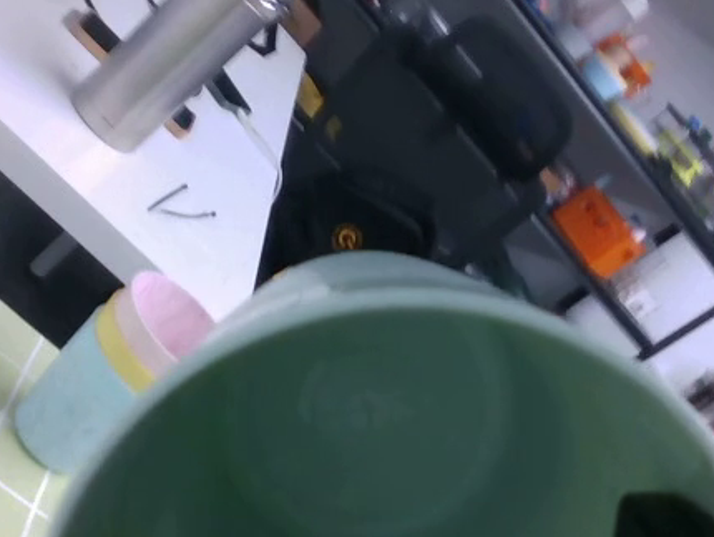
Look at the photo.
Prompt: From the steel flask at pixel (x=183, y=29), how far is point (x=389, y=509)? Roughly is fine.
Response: 0.64 meters

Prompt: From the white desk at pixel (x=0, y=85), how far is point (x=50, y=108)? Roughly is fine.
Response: 0.05 meters

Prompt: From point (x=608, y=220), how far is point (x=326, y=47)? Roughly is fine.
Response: 0.79 meters

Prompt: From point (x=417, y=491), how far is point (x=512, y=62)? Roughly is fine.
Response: 1.35 meters

